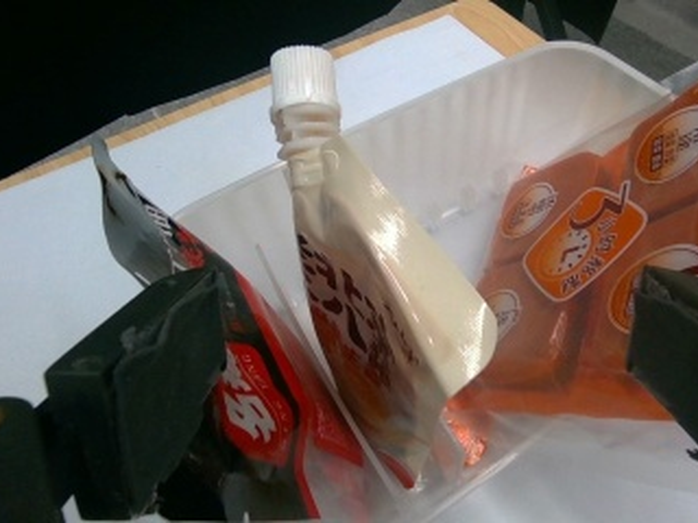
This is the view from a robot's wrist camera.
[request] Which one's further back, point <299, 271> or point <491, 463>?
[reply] point <299, 271>
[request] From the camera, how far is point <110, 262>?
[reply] About 31 centimeters from the camera.
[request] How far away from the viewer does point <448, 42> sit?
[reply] Depth: 40 centimeters.
